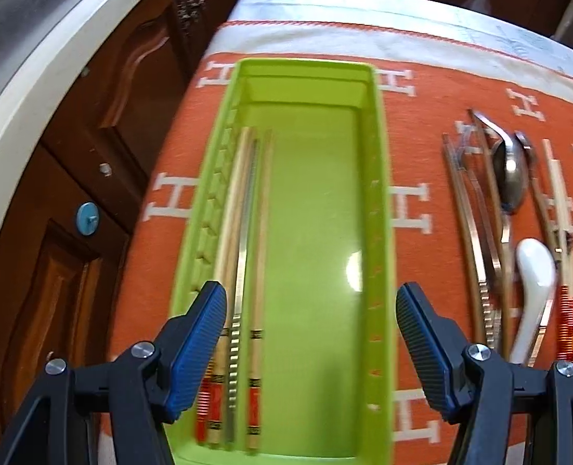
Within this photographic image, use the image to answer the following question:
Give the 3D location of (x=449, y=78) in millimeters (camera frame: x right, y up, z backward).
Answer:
(180, 169, -292)

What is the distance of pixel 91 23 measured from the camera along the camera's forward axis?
0.227 m

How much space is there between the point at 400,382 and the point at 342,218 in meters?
0.122

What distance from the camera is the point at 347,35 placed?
12.81 inches

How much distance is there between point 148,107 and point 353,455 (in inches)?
19.51

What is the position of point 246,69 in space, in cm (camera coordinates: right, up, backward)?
(-3.6, 13.9, -24.9)

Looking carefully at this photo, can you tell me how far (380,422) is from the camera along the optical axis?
0.140 meters

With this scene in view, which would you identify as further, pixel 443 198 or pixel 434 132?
pixel 434 132

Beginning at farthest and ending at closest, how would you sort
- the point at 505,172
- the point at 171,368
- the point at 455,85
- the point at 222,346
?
the point at 455,85 → the point at 505,172 → the point at 222,346 → the point at 171,368

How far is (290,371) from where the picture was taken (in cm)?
18.7

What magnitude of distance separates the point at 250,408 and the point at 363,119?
9.40 inches

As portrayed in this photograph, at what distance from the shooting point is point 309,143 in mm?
256

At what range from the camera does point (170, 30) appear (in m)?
0.443

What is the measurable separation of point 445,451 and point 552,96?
0.434 m

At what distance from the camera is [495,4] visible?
2.148ft

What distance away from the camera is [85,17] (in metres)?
0.224

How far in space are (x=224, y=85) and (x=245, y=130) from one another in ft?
0.236

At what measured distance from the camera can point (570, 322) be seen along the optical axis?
6.91 inches

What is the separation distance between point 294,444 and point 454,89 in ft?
1.167

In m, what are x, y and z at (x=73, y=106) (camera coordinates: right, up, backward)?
(-0.226, 0.125, -0.261)

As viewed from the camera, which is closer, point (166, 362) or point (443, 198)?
point (166, 362)

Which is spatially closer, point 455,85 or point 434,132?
point 434,132

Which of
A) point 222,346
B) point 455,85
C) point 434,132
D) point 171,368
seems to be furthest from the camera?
point 455,85
